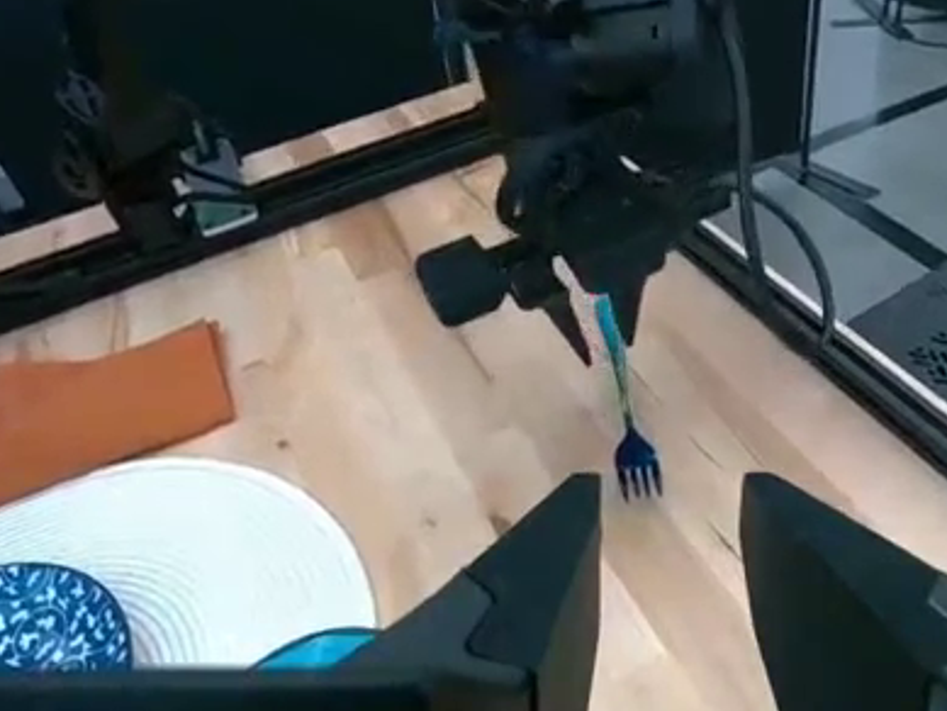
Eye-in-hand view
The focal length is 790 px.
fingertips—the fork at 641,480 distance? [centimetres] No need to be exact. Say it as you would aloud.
Thirty-five centimetres.
